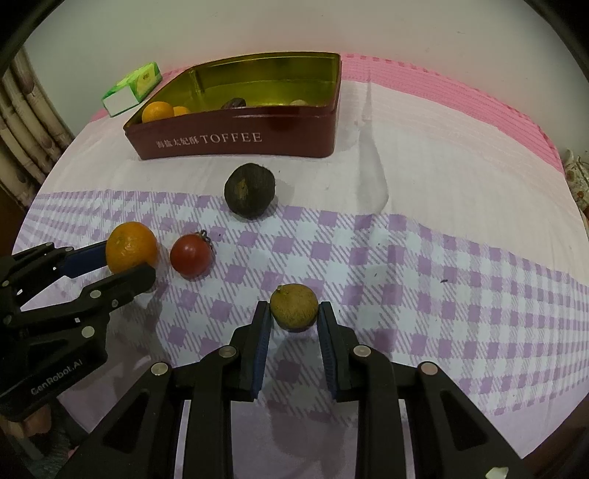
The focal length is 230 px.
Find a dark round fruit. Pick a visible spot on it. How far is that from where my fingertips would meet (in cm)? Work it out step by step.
Where the fingertips would meet: at (294, 312), depth ~ 12.9 cm
Dark round fruit: at (250, 186), depth ~ 14.7 cm
Ahead = object depth - fingertip depth = 14.7 - 12.9 = 1.8 cm
Right of the fingertips ~ -2.9 cm
Down from the fingertips ~ -7.9 cm
Straight-line distance = sqrt(ahead**2 + right**2 + down**2) = sqrt(1.8**2 + (-2.9)**2 + (-7.9)**2) = 8.6 cm
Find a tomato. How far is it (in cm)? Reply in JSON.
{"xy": [191, 255], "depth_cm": 13.4}
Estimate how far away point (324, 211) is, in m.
0.164
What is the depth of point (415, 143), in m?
0.192
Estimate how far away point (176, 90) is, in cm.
24.3
